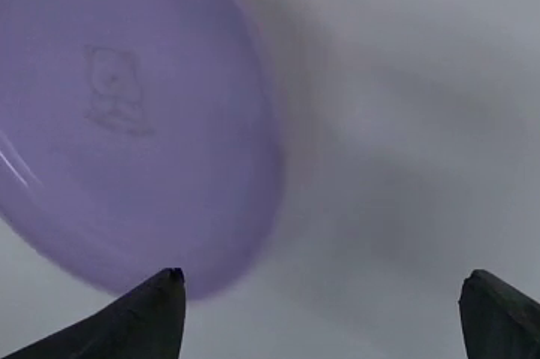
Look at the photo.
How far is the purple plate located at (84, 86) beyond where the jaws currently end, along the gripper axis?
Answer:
5.0 in
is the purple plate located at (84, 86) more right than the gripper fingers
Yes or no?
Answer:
no
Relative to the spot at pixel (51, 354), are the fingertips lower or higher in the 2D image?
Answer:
higher
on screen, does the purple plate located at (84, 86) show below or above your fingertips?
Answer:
above
